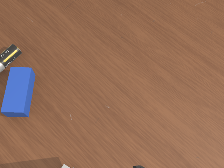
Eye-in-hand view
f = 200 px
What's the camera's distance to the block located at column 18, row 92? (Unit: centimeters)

Close to 20.1 centimeters.

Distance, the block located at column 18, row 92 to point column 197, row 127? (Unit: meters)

About 0.195 meters.

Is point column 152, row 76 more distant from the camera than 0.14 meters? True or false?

True

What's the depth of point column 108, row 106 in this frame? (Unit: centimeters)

I'd say 22.4 centimeters.

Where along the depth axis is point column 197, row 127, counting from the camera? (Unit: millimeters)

Depth: 224 millimeters.

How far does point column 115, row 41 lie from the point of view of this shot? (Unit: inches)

Point column 115, row 41 sits about 10.3 inches away.

